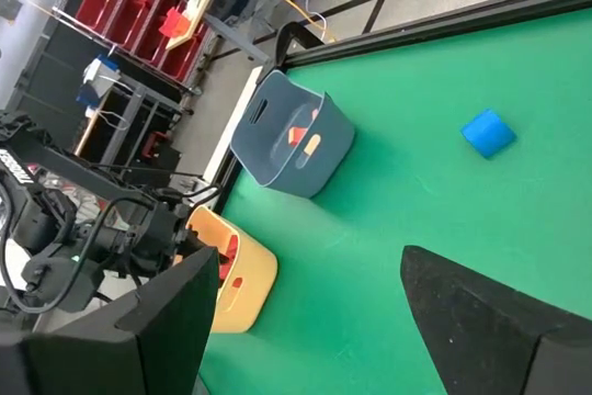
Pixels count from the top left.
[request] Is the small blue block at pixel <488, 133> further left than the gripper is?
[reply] no
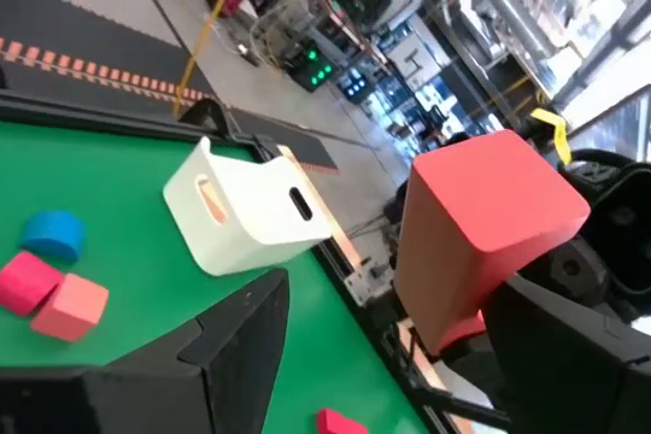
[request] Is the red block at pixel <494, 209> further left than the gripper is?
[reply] no
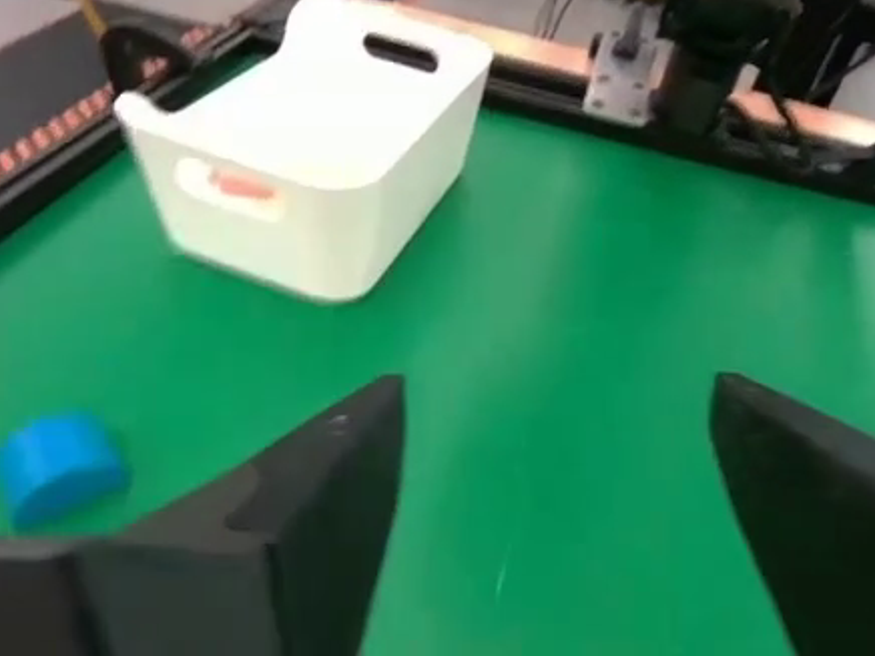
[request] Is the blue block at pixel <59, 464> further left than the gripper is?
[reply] yes
